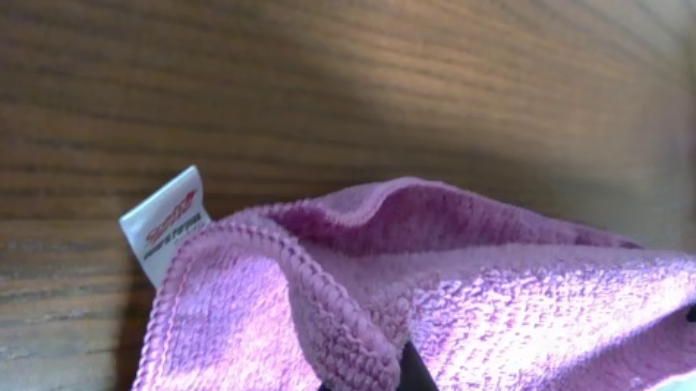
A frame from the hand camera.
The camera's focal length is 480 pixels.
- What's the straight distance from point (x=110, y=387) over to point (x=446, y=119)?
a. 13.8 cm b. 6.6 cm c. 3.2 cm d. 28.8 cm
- a.
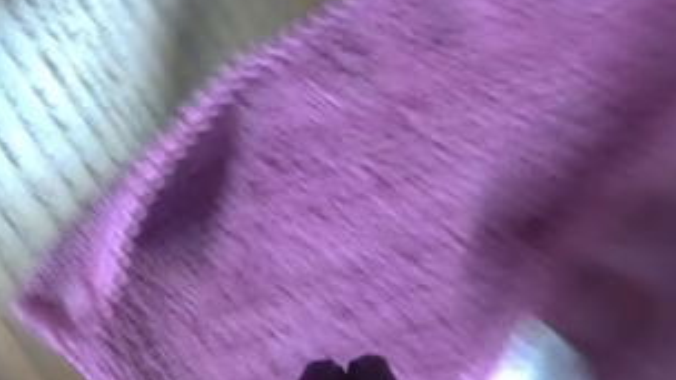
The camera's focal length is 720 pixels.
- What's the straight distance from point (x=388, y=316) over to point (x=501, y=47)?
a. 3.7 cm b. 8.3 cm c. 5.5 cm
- c.
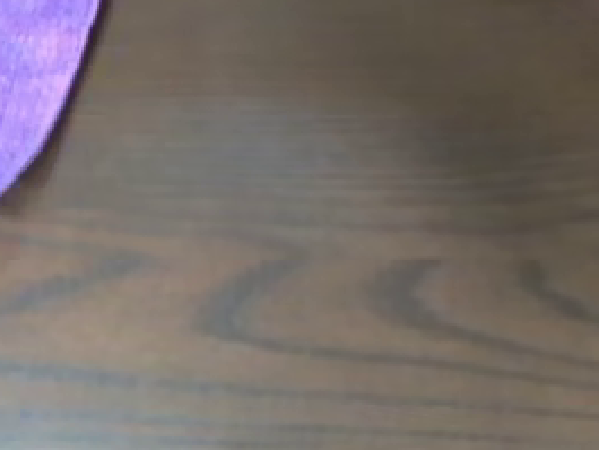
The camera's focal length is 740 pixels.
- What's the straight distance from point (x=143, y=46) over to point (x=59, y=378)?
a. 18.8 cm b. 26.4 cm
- a.
